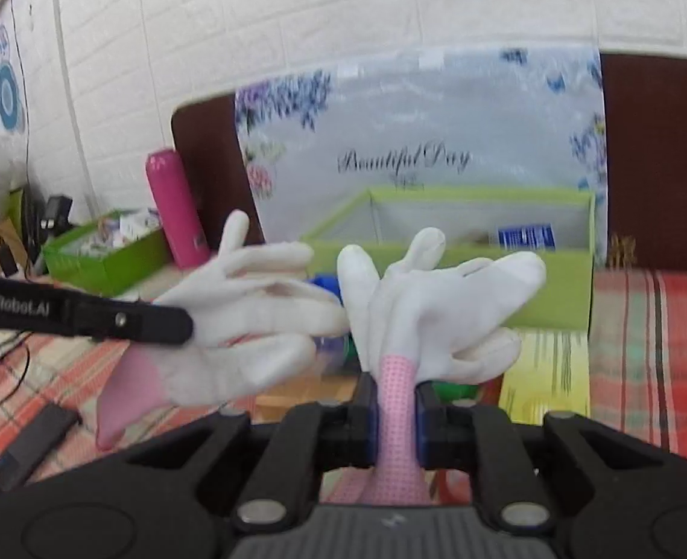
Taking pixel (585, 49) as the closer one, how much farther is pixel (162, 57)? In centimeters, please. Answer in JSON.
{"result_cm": 29.2}
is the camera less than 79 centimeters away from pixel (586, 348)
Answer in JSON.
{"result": true}
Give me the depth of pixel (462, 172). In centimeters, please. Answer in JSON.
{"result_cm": 49.6}
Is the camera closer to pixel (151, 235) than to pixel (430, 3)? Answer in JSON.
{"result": false}
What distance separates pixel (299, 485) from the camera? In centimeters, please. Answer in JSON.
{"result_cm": 6.6}
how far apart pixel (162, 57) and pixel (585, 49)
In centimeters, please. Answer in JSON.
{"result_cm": 65.5}
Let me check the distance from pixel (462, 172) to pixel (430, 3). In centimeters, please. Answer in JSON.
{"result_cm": 20.8}
